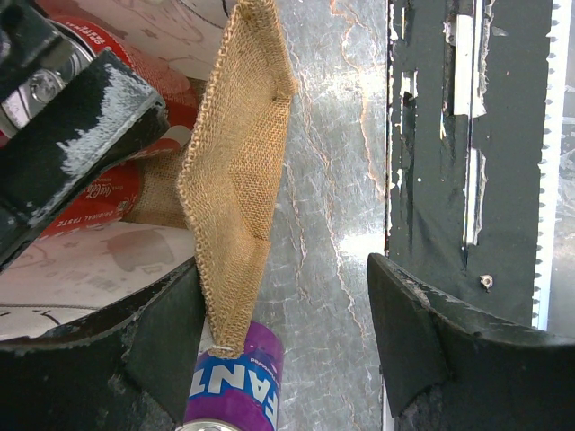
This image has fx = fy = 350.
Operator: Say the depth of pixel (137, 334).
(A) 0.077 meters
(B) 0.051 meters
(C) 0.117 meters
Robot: (A) 0.077 meters
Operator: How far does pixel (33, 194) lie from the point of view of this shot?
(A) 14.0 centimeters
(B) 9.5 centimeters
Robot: (B) 9.5 centimeters
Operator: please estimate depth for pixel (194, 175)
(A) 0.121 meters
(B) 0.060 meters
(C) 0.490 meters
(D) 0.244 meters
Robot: (A) 0.121 meters
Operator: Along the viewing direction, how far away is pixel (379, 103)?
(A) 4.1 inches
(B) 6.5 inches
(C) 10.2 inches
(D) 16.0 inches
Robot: (C) 10.2 inches
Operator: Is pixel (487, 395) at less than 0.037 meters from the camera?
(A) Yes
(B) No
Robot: (B) No
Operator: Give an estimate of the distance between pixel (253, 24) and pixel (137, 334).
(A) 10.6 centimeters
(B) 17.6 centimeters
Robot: (A) 10.6 centimeters
